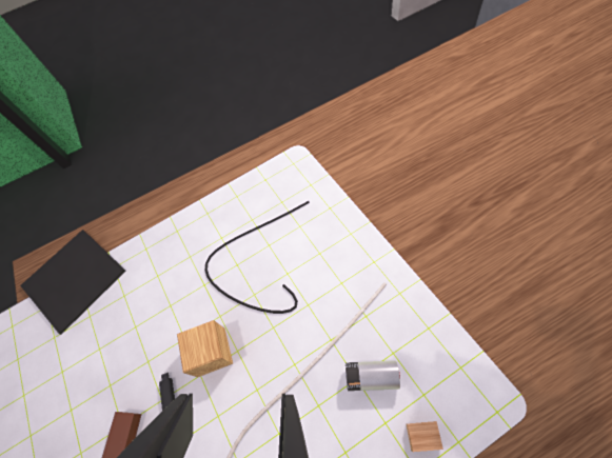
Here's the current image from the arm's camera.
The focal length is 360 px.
> Quick one: depth of the cube seen at (x=203, y=349)?
A) 52 centimetres
B) 36 centimetres
B)
> What's the depth to the battery seen at (x=372, y=375)?
A) 34 centimetres
B) 9 centimetres
C) 18 centimetres
D) 65 centimetres
A)
> What's the 3D distance pixel (x=450, y=164) to the plug seen at (x=166, y=390)?
A) 43 centimetres
B) 145 centimetres
C) 97 centimetres
D) 65 centimetres
A)
> How much distance separates the camera from the tile seen at (x=72, y=280)?
A) 45 centimetres
B) 70 centimetres
C) 30 centimetres
A)
